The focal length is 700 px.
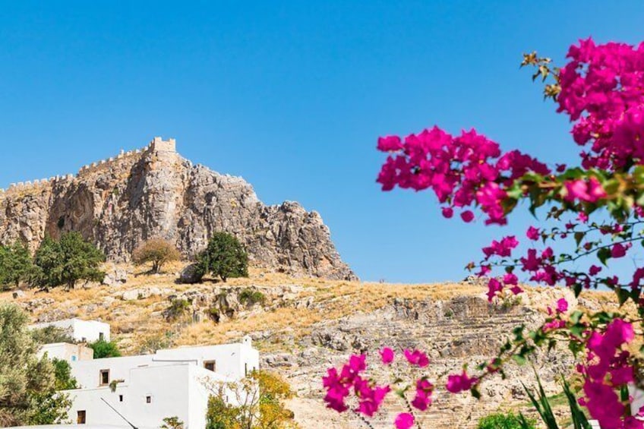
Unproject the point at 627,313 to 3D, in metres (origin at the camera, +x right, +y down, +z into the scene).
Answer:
(1.94, 0.63, 4.46)

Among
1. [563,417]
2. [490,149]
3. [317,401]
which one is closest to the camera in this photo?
[490,149]

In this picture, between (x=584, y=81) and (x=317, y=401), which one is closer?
(x=584, y=81)

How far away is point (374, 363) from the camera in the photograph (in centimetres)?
3544

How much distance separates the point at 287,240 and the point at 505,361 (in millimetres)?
61722

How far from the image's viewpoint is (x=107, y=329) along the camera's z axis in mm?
42406

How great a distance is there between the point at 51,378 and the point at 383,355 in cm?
2664

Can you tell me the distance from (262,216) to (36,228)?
27866mm

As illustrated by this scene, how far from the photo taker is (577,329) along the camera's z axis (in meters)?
3.65

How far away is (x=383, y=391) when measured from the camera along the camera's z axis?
4.04m

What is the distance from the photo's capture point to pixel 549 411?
17.3 feet

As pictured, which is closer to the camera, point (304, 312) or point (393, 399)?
point (393, 399)

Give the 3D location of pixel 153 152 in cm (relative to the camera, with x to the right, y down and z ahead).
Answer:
(-1767, -646, 7394)

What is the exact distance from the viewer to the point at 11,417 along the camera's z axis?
84.6 ft

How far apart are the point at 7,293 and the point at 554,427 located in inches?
2339

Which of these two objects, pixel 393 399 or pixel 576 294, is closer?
pixel 576 294

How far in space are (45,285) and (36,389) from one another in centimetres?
3286

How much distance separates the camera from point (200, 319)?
4634cm

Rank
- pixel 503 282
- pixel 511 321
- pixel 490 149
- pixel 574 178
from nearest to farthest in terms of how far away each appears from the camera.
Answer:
pixel 574 178, pixel 490 149, pixel 503 282, pixel 511 321

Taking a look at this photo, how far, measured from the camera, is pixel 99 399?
91.9 ft

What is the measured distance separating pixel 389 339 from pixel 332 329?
12.1ft

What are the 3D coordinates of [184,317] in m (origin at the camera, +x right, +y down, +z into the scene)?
(-9.09, 6.80, 46.69)

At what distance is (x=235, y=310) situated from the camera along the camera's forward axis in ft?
156
